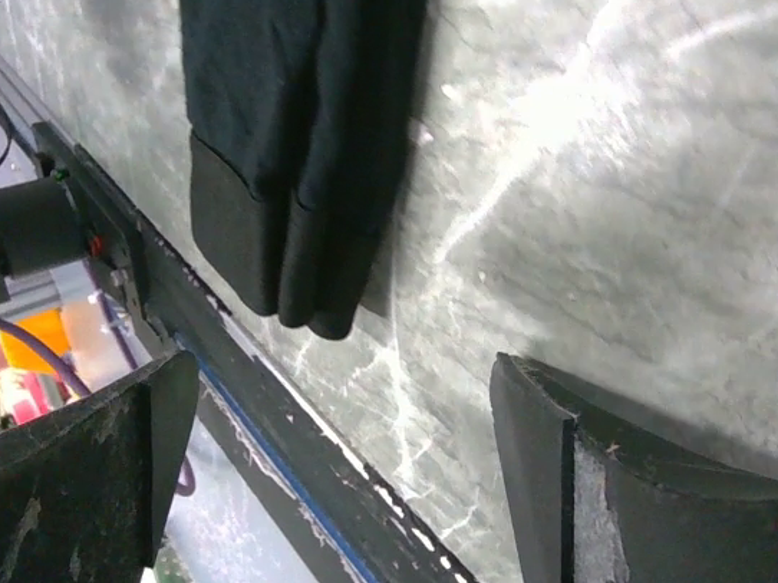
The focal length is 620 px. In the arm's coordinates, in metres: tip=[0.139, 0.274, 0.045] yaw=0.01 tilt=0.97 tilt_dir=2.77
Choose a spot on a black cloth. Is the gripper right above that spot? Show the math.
Black cloth: at (300, 16)
Where the gripper would land: (450, 317)
Offset right in the image ≈ -0.037 m
Offset up in the image ≈ 0.072 m
Image right, in the arm's axes = (cos(yaw), sin(yaw)) = (cos(0.01), sin(0.01)) = (1.000, 0.010)
Image up, in the arm's axes = (-sin(yaw), cos(yaw)) = (-0.010, 1.000)
Move = offset right × image right + offset up × image up = -0.037 × (1.000, 0.010) + 0.072 × (-0.010, 1.000) = (-0.038, 0.072) m
Goal = tip + move = (0.139, 0.274) + (-0.038, 0.072) = (0.101, 0.346) m
Length of the move = √((-0.038)² + 0.072²) = 0.081 m
Lined up (within 0.02 m)? 0.081 ≥ 0.02, so no
